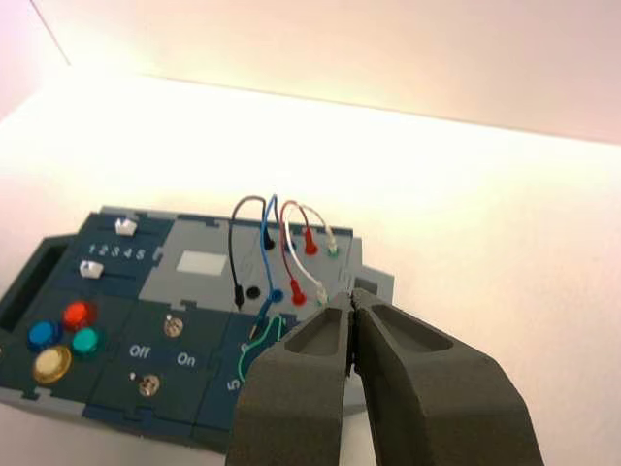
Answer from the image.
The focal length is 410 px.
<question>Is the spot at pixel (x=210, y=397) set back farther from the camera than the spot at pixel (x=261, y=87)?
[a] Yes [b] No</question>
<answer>b</answer>
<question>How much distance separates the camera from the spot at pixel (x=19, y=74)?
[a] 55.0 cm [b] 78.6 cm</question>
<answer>b</answer>
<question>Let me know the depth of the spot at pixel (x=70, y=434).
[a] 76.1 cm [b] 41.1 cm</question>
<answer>b</answer>
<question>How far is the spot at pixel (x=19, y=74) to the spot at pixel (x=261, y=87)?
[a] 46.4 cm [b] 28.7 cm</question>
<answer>a</answer>
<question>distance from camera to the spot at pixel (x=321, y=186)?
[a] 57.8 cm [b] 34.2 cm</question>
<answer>a</answer>
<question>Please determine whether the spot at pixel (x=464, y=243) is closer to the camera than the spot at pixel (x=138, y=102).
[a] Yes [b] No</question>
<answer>a</answer>
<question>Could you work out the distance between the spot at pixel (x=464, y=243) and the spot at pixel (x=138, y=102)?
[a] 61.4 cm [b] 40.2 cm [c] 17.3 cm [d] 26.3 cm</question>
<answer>a</answer>
